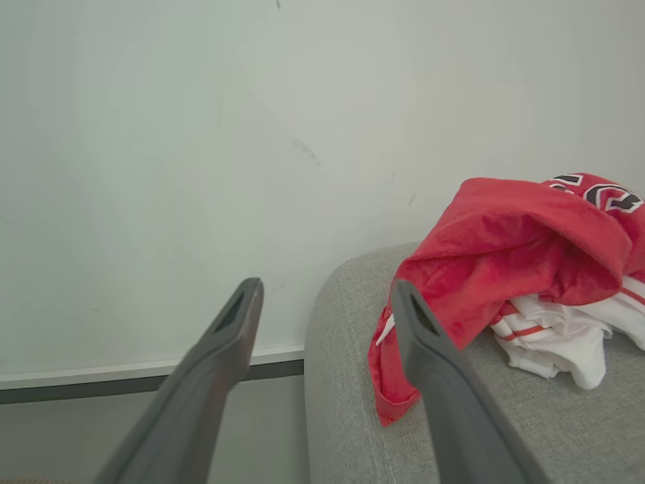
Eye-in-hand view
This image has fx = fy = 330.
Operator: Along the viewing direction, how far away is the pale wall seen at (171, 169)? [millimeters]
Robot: 450 millimeters
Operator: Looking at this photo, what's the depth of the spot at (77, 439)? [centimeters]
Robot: 51.8 centimeters
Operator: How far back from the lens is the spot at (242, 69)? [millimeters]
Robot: 412 millimeters
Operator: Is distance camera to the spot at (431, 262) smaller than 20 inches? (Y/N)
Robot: Y
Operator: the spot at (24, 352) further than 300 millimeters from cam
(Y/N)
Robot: Y
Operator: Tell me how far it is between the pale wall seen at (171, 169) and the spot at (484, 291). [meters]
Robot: 0.418 meters
